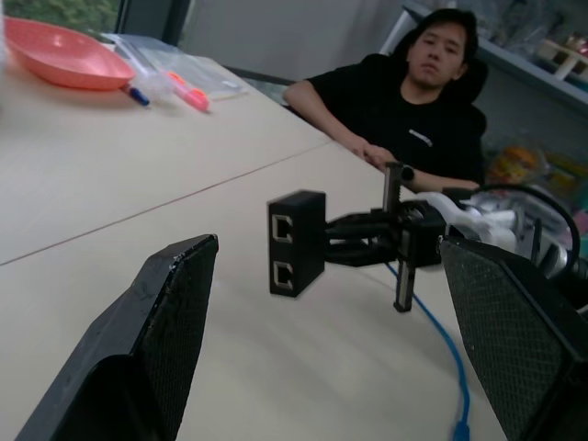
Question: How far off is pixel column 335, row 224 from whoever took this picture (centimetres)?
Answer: About 26.6 centimetres

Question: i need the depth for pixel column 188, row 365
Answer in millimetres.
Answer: About 78 millimetres

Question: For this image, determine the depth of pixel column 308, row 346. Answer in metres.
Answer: About 0.283 metres

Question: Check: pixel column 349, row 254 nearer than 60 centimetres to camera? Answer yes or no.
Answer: Yes

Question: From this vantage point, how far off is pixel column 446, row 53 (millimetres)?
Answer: About 1033 millimetres

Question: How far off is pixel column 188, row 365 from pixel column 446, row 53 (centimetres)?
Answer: About 117.9 centimetres

